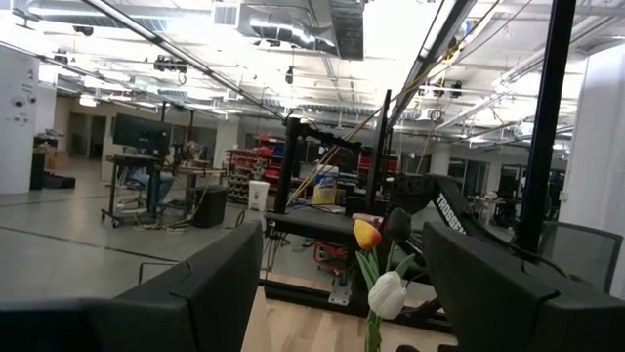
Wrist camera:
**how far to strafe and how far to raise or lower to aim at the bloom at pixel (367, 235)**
6.2 centimeters to the right and 16.8 centimeters down, then it's aligned.

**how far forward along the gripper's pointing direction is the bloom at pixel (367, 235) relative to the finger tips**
About 29.1 centimeters, forward only.

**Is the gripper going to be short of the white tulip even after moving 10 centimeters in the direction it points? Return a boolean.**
True

